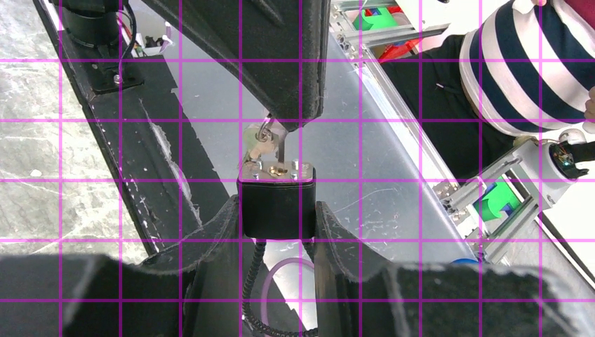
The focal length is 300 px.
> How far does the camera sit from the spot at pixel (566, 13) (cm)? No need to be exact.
65 cm
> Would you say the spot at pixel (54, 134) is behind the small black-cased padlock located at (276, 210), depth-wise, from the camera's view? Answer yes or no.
yes
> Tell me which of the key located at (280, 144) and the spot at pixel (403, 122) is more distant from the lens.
the spot at pixel (403, 122)
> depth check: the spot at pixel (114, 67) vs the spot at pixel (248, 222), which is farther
the spot at pixel (114, 67)
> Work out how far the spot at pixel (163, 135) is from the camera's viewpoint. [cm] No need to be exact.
44 cm
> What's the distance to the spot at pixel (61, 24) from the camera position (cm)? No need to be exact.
44 cm
